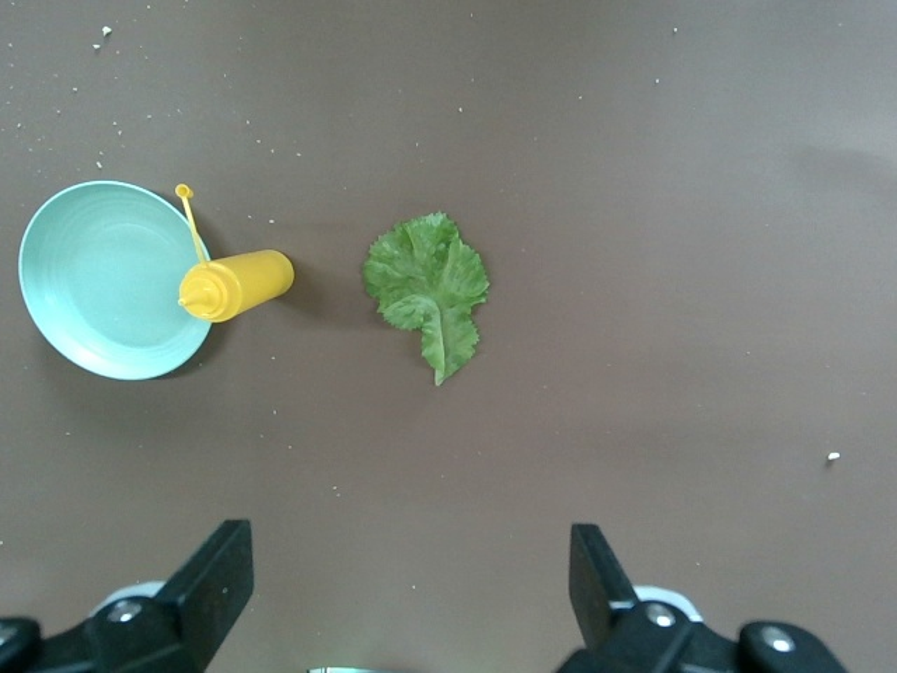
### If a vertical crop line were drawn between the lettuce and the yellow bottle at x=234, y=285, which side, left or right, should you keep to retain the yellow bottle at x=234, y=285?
left

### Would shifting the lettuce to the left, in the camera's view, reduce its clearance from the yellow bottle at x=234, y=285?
yes

